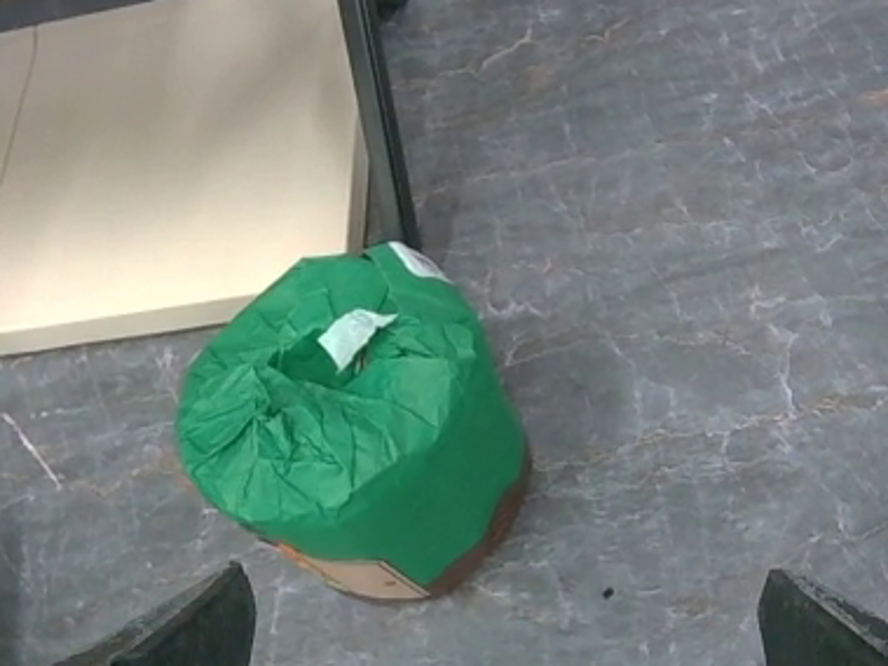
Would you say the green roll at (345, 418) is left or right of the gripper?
left
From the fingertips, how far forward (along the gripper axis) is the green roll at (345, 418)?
approximately 5.5 in
